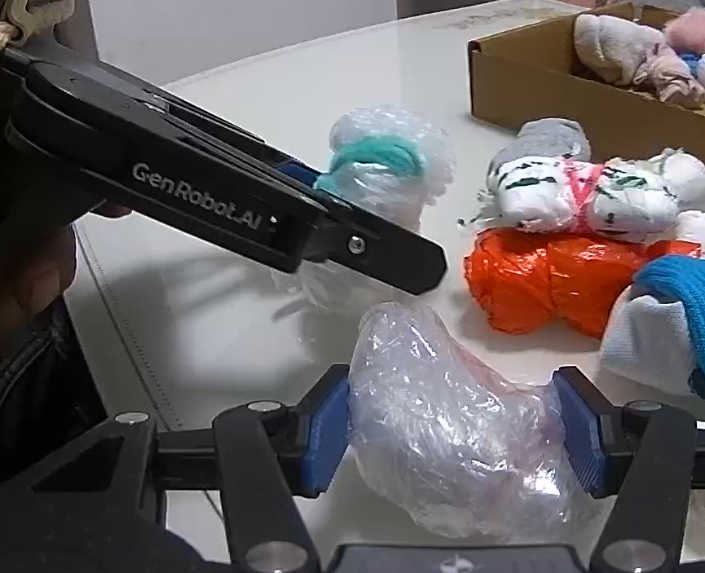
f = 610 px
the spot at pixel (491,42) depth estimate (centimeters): 36.0
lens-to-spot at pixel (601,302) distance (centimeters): 19.6
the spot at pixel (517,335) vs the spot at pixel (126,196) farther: spot at pixel (517,335)
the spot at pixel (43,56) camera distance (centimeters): 15.6
